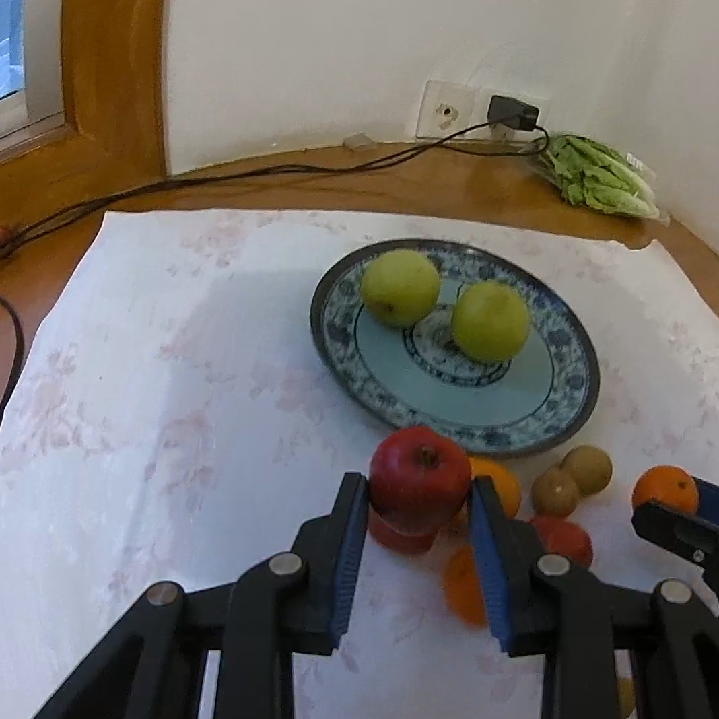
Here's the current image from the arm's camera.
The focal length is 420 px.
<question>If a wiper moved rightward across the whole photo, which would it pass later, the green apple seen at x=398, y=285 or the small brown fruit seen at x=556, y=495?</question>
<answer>The small brown fruit.</answer>
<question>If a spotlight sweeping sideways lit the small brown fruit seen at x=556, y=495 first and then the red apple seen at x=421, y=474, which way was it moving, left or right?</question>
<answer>Left.</answer>
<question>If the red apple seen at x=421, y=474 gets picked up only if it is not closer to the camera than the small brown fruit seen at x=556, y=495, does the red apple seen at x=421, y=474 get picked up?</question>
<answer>No.</answer>
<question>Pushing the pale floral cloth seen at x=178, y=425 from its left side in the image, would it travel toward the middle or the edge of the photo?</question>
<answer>The middle.</answer>
